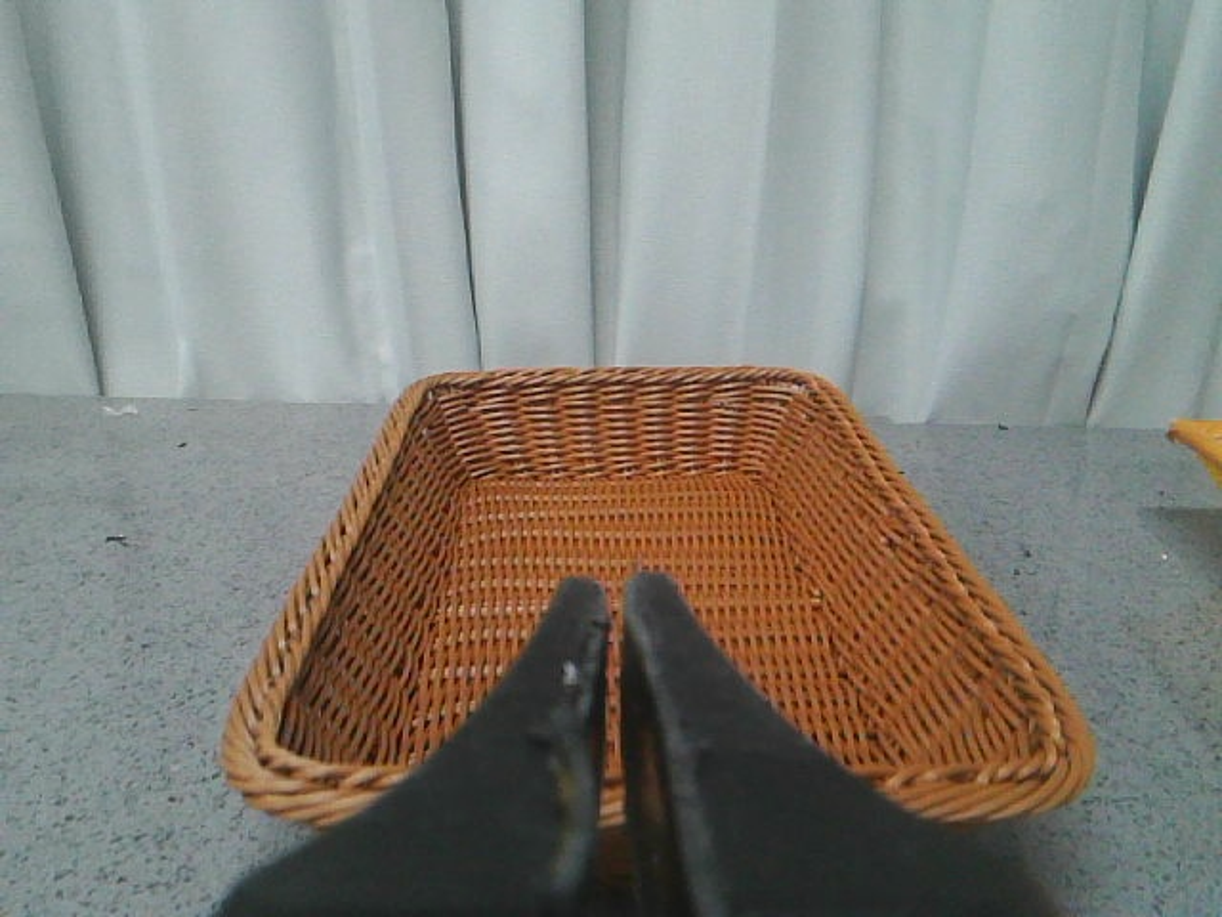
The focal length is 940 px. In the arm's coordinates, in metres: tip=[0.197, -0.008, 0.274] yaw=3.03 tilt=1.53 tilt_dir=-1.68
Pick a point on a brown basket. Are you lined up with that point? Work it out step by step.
Brown basket: at (745, 482)
Spot straight below the gripper: below the image
Error right in the image ≈ 0.089 m
Error up in the image ≈ 0.381 m
Image right, in the arm's axes = (cos(yaw), sin(yaw)) = (cos(3.03), sin(3.03)) = (-0.994, 0.111)
Image up, in the arm's axes = (-sin(yaw), cos(yaw)) = (-0.111, -0.994)
Move = error right × image right + error up × image up = 0.089 × (-0.994, 0.111) + 0.381 × (-0.111, -0.994) = (-0.131, -0.369) m
Target = tip + move = (0.197, -0.008) + (-0.131, -0.369) = (0.066, -0.377) m
Length of the move = √((-0.131)² + (-0.369)²) = 0.392 m
Lined up (within 0.02 m)? 0.392 ≥ 0.02, so no
